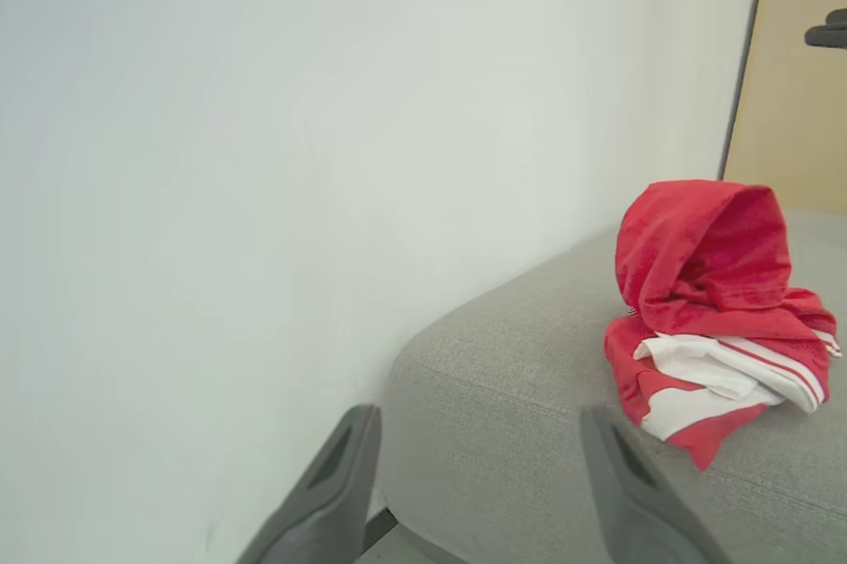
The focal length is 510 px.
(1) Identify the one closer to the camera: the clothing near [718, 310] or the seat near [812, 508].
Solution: The seat, I think.
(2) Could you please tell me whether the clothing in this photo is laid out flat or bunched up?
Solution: The clothing is bunched up in a loose heap.
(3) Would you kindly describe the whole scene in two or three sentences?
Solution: A red and white piece of clothing rests on a grey upholstered seat with a rounded corner. A plain white wall runs along the left and behind the seat, with a tan panel at the upper right. Two grey gripper fingers reach in from the bottom of the view.
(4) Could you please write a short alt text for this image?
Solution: A crumpled red and white garment sits on a grey fabric seat beside a white wall, with gripper fingers in the foreground.
